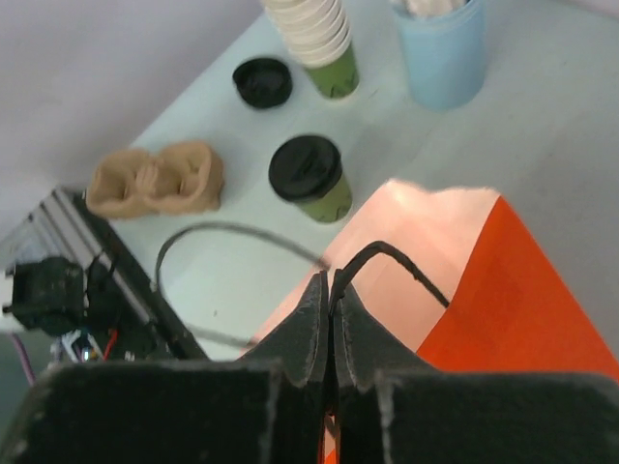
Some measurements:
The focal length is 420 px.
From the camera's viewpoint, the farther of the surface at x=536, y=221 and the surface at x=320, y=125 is the surface at x=320, y=125.
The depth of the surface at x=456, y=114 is 566 millimetres.
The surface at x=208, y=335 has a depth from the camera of 574 millimetres.
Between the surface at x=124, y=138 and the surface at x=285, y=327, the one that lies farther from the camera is the surface at x=124, y=138.
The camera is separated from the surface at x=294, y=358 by 76 millimetres.
